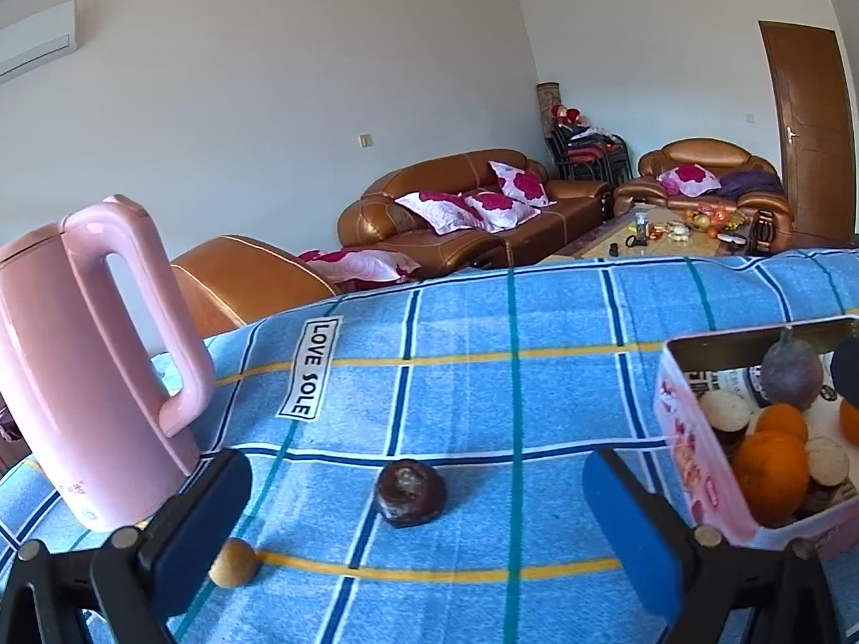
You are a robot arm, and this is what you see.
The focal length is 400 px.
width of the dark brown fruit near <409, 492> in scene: 3.8 cm
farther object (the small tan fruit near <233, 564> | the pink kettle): The pink kettle
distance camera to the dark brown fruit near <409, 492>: 19.2 cm
